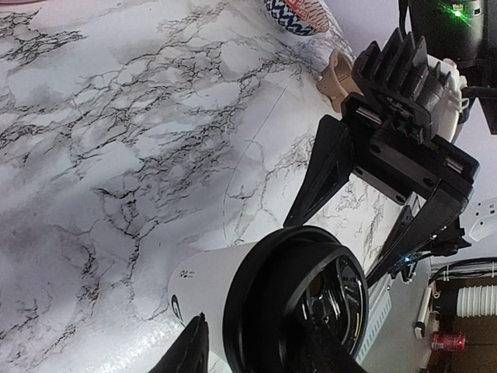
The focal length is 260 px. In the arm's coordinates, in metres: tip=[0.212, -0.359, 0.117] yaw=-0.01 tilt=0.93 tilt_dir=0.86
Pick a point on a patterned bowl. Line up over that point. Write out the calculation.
Patterned bowl: at (300, 25)
Spot straight below the gripper: (255, 328)
Offset right in the picture ≈ 0.137 m
Offset up in the picture ≈ 0.309 m
Picture right, in the arm's axes = (cos(yaw), sin(yaw)) = (cos(-0.01), sin(-0.01)) = (1.000, -0.010)
Picture up, in the arm's axes = (-sin(yaw), cos(yaw)) = (0.010, 1.000)
Move = offset right × picture right + offset up × picture up = 0.137 × (1.000, -0.010) + 0.309 × (0.010, 1.000) = (0.140, 0.308) m
Goal = tip + move = (0.212, -0.359) + (0.140, 0.308) = (0.352, -0.051) m
Length of the move = √(0.140² + 0.308²) = 0.338 m
Lined up before the move (within 0.02 m)? 0.338 ≥ 0.02, so no
